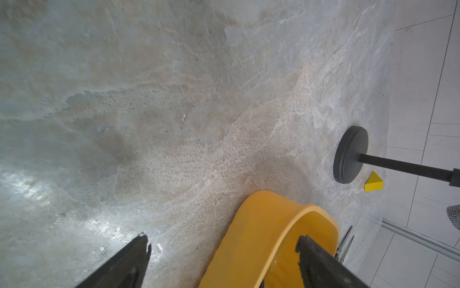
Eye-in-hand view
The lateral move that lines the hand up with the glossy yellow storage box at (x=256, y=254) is 1.2 in to the right.
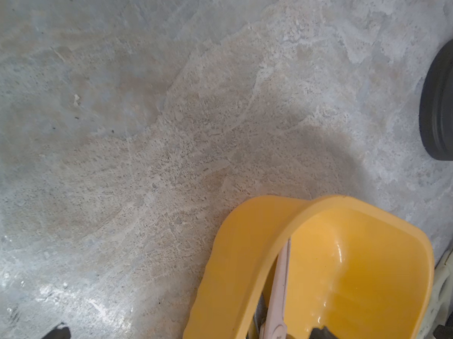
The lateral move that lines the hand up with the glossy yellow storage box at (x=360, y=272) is 5.5 in to the right.
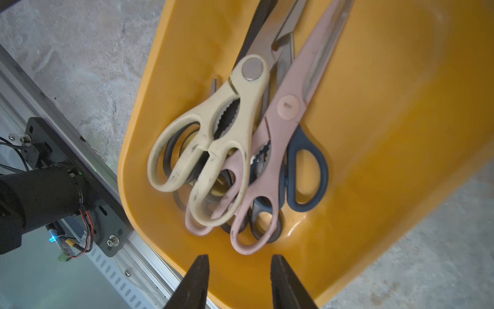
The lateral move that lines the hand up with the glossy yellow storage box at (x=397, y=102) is 4.4 in to the right.
